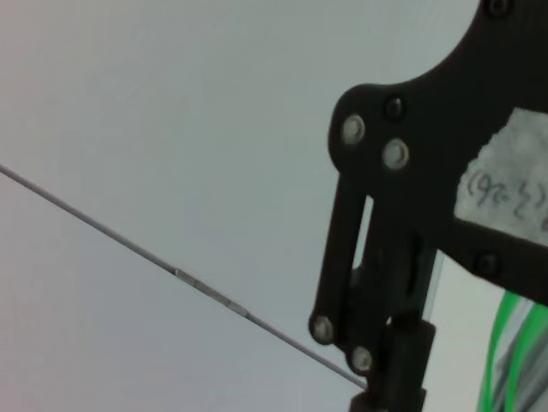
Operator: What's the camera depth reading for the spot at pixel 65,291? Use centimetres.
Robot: About 37.0 cm
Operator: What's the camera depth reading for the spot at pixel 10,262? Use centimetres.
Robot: About 36.0 cm
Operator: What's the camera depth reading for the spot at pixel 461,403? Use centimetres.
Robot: About 43.0 cm
